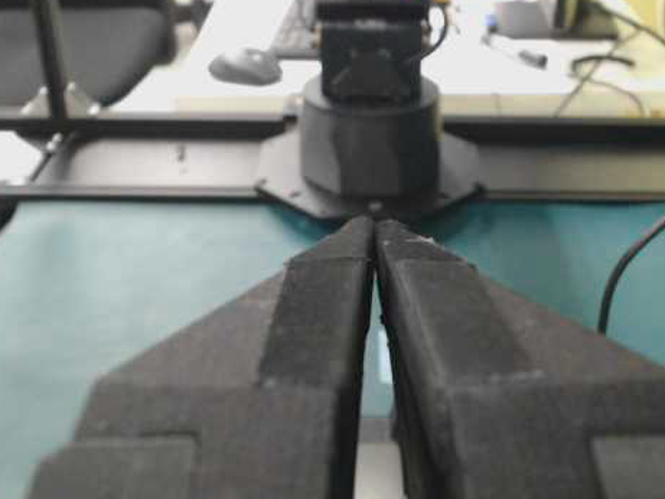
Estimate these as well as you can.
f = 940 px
Hey, which is nearer the camera, the point at (x=84, y=377) or the point at (x=165, y=243)? -> The point at (x=84, y=377).
Hey, which is nearer the camera, the point at (x=5, y=131) or the point at (x=32, y=253)? -> The point at (x=32, y=253).
Hey, which is nearer the camera, the point at (x=228, y=270) or the point at (x=525, y=93)? -> The point at (x=228, y=270).
How far into the scene is the point at (x=257, y=95), counting from the camera? -> About 106.5 centimeters.
How distant is the point at (x=525, y=93) from the point at (x=228, y=270)? -> About 51.9 centimeters.
